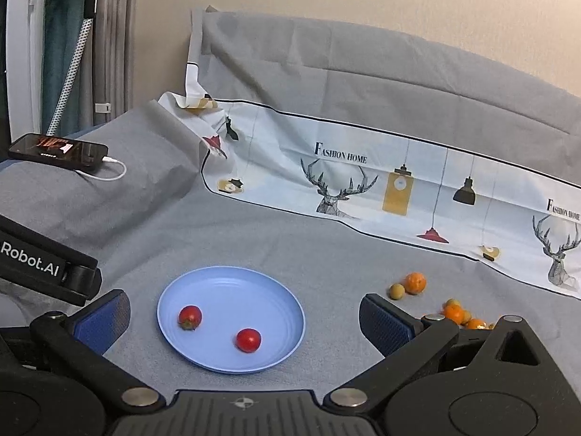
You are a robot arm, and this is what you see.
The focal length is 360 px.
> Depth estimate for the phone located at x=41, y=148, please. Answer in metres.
0.475
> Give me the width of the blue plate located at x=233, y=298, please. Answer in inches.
7.6
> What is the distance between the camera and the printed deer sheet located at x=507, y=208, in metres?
0.660
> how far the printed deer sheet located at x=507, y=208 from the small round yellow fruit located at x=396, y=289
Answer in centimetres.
40.6
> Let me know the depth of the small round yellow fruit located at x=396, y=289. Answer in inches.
21.0
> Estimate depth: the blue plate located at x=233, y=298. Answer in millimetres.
496
